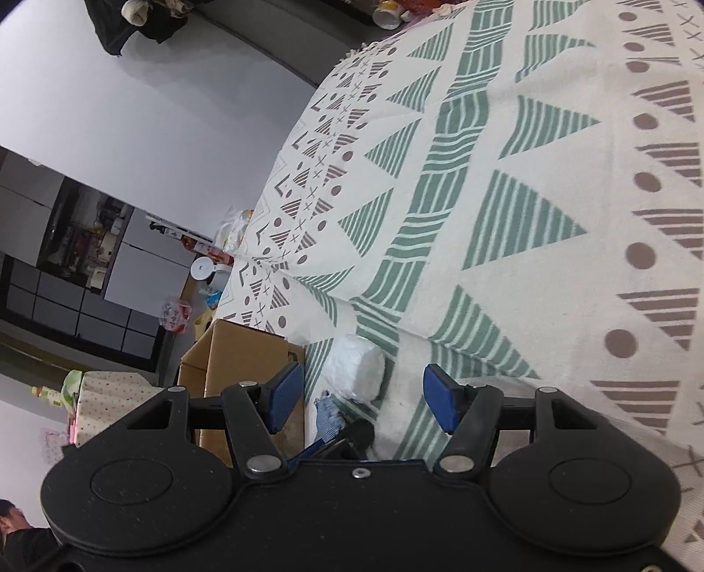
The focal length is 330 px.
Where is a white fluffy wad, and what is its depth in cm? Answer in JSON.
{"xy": [355, 367], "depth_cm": 21.2}
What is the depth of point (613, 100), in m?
0.142
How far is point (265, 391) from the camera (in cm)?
10.1
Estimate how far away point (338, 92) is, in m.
0.467
